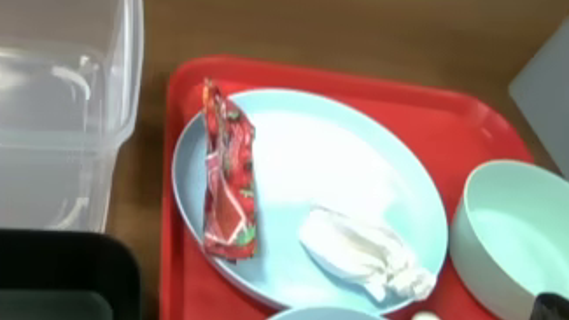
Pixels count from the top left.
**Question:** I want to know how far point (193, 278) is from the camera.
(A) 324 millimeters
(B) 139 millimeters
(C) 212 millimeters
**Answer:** (A) 324 millimeters

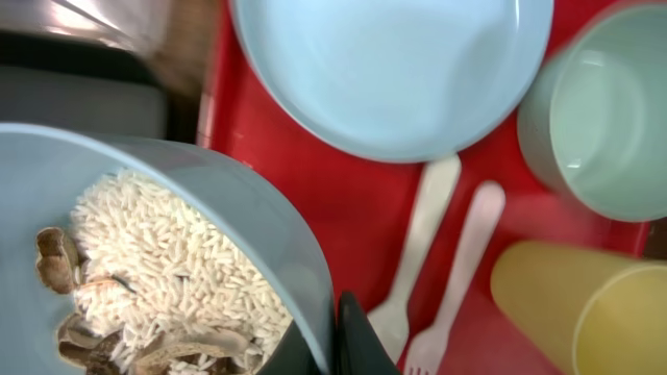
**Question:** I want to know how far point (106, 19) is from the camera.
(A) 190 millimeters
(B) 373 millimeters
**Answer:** (A) 190 millimeters

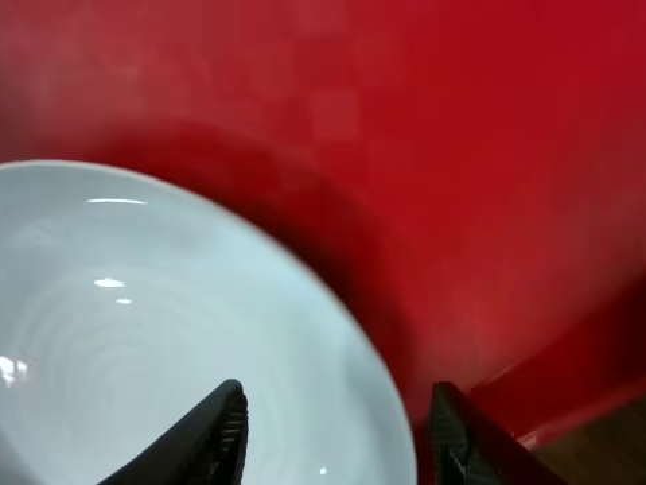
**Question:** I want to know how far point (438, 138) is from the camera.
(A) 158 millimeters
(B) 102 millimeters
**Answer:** (B) 102 millimeters

